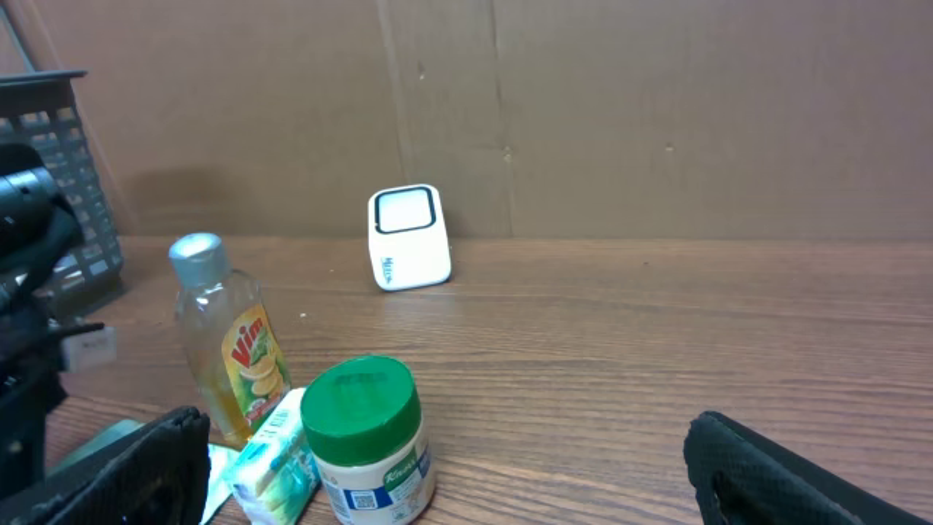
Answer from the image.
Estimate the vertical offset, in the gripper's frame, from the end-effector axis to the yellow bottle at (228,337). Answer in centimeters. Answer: Down: 10.1 centimeters
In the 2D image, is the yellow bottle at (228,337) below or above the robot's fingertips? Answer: Above
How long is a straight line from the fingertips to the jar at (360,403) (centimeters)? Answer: 18.2 centimeters
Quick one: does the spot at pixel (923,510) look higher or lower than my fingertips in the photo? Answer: Lower
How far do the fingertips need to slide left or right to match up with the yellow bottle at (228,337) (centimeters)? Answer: Left: 15.3 centimeters
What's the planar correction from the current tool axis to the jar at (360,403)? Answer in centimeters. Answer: Left: 5.7 centimeters, down: 11.0 centimeters
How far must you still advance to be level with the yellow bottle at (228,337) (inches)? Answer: 7.2 inches
